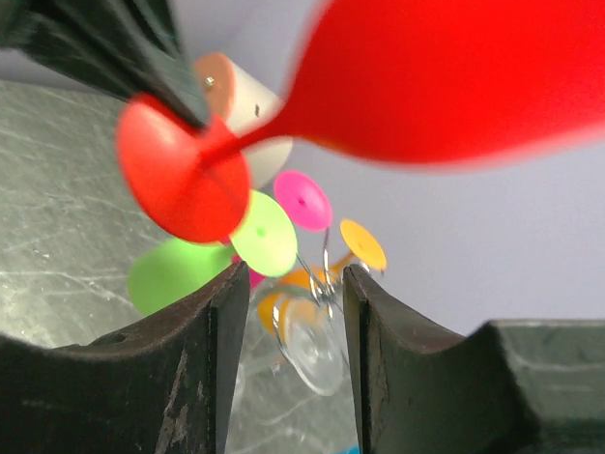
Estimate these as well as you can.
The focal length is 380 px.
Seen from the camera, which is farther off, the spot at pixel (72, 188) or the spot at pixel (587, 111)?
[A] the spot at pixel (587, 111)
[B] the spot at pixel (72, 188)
B

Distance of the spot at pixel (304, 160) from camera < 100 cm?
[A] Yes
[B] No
A

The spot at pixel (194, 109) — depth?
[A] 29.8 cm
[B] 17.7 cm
B

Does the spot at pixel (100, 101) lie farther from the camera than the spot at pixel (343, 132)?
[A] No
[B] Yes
B

